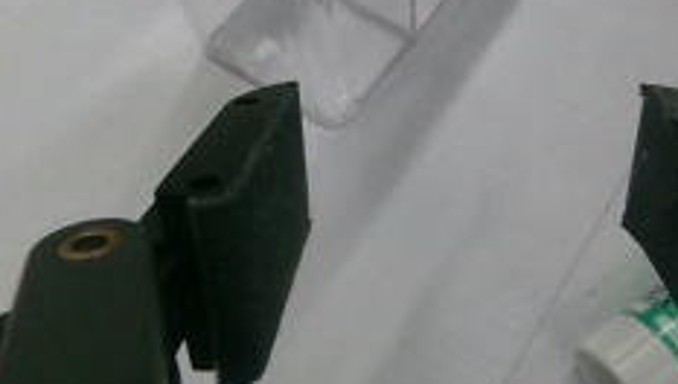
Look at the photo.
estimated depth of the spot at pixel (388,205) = 19 cm
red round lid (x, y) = Red round lid not visible
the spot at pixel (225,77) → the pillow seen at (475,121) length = Not in frame
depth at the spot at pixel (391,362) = 17 cm
